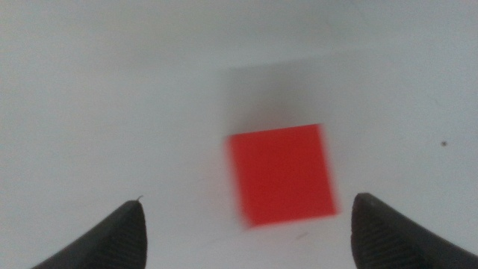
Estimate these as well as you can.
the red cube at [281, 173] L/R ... right
